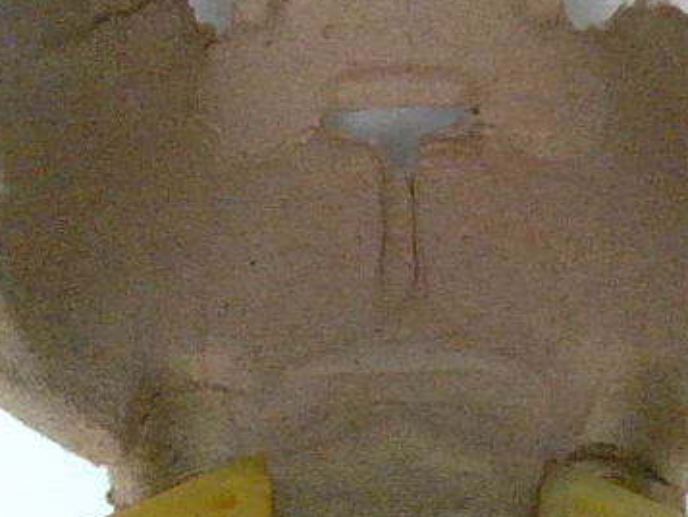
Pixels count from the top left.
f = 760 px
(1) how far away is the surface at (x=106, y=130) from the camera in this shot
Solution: 8.7 cm
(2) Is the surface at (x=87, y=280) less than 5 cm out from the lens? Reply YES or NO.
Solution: NO
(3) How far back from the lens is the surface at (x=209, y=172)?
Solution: 10.1 cm
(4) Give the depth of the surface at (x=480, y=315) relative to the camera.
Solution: 8.7 cm
